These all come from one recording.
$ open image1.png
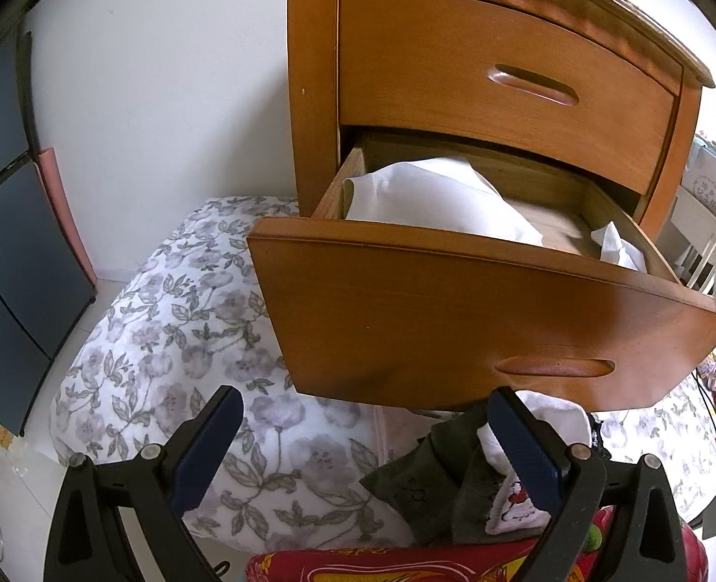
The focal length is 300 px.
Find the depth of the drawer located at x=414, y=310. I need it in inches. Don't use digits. Six inches
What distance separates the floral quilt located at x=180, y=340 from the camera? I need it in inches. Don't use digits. Sixteen inches
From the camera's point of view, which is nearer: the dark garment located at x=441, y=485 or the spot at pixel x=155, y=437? The dark garment located at x=441, y=485
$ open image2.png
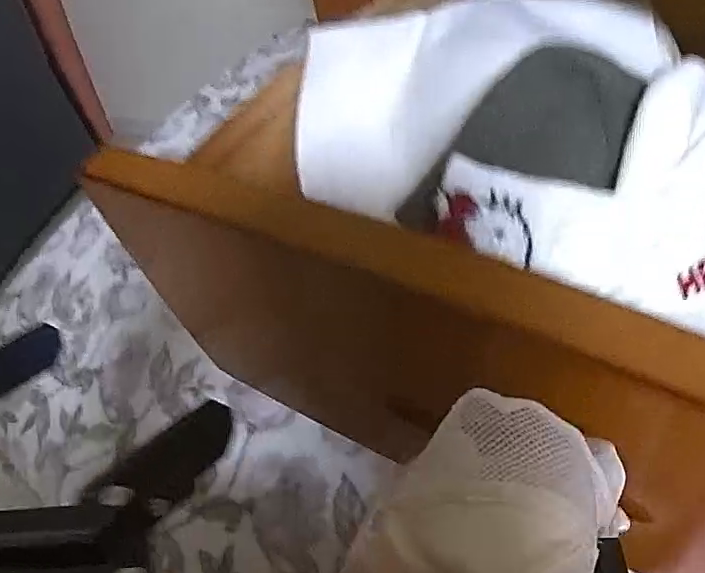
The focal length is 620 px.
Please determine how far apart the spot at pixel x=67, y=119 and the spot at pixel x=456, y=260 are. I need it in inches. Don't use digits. Sixty-five inches
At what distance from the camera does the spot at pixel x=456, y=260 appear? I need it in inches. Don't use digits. Six inches
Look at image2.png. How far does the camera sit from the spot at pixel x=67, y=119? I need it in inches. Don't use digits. Fifty-nine inches
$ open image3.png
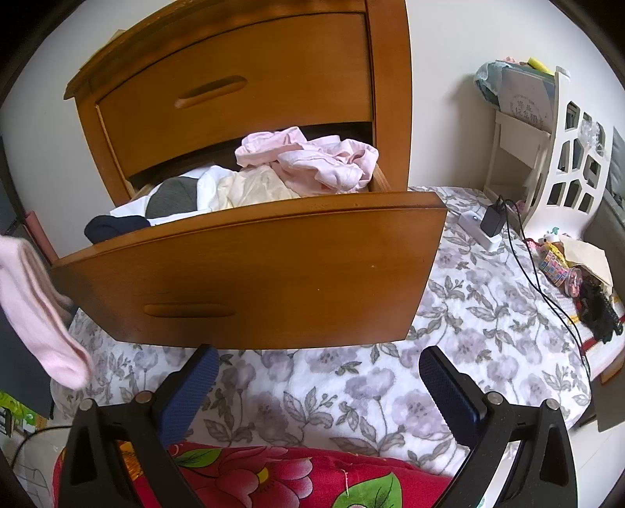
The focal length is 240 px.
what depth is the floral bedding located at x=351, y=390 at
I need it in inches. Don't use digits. Twelve inches
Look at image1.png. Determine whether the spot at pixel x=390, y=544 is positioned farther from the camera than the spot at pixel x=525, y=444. Yes
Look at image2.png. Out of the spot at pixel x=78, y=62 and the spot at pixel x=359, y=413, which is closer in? The spot at pixel x=359, y=413
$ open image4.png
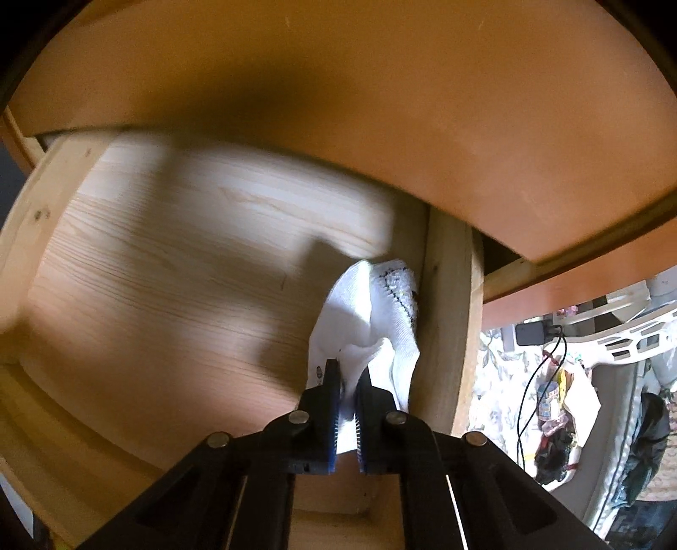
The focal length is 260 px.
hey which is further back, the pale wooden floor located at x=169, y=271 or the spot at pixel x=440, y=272 The spot at pixel x=440, y=272
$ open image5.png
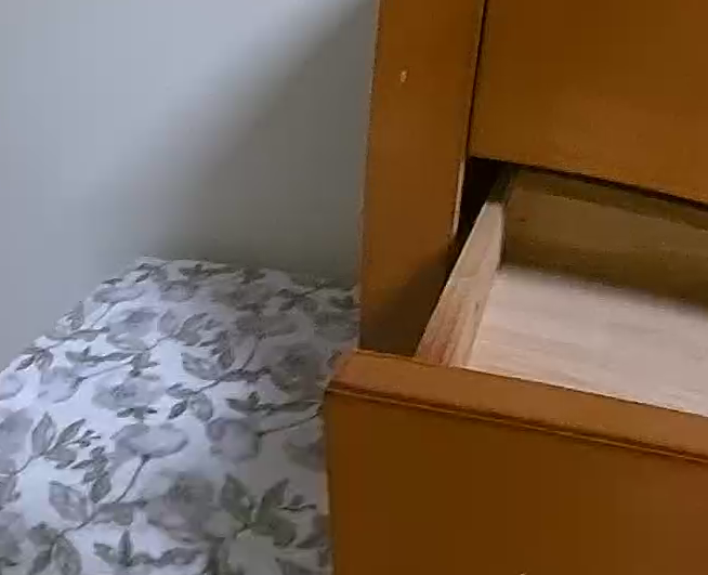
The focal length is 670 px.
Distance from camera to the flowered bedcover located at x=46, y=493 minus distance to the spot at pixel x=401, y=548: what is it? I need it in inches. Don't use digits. Twelve inches
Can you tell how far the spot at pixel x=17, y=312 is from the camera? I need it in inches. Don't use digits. Forty-two inches
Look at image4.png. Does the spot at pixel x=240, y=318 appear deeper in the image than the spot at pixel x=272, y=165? No
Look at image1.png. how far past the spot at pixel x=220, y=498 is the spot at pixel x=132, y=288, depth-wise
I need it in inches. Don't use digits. Ten inches
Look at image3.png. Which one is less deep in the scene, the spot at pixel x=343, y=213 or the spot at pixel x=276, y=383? The spot at pixel x=343, y=213
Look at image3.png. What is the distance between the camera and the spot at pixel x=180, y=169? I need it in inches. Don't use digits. Fourteen inches
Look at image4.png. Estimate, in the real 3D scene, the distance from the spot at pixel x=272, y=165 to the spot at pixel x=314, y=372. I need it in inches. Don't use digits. Seven inches
